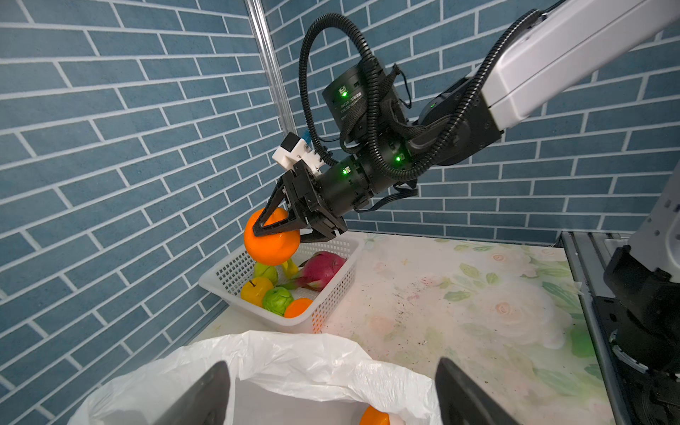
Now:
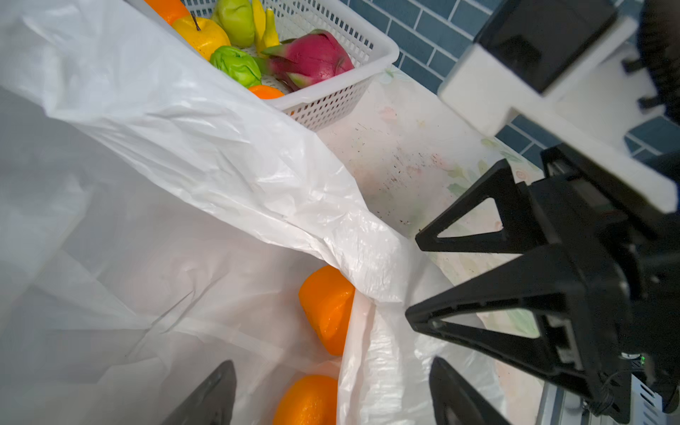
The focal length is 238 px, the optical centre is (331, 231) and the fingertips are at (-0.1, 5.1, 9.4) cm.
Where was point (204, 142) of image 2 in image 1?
[283, 364]
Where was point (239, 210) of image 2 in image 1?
[303, 388]
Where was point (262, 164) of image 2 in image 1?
[307, 361]
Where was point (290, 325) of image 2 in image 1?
out of view
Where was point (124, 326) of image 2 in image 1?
out of view
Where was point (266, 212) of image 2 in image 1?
[315, 384]
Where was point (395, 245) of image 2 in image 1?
[389, 373]
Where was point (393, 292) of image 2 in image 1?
[399, 403]
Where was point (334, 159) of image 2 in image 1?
[341, 339]
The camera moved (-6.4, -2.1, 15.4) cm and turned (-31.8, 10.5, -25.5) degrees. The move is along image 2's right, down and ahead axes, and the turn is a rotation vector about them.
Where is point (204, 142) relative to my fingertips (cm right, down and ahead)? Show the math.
Match in image 1: (283, 364)
Lens distortion: small, but non-square pixels can throw off triangulation
Depth: about 10.9 cm
Right of the camera: about -5.8 cm
Down from the camera: about -3.8 cm
From the fingertips = (right, down, depth) - fingertips = (-5.8, -3.8, 10.9) - (-0.1, 5.1, 9.4) = (-5.7, -8.9, 1.5) cm
If I closed now, would that point be between the fingertips? no
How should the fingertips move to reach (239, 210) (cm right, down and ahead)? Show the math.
Match in image 1: (303, 388)
Lens distortion: small
Corrected for the turn = (303, 388) rotated by (31.8, -10.5, 25.5) degrees = (234, 212)
Parallax in x = 234 - 239 = -5 px, too small to triangulate
Depth: about 12.5 cm
Right of the camera = (x - centre x) * depth / focal length = (239 - 331) * 12.5 / 238 = -4.8 cm
Down from the camera = (y - centre y) * depth / focal length = (210 - 231) * 12.5 / 238 = -1.1 cm
From the fingertips = (right, down, depth) - fingertips = (-4.8, -1.1, 12.5) - (-0.1, 5.1, 9.4) = (-4.7, -6.2, 3.1) cm
If I closed now, would that point be between the fingertips? no
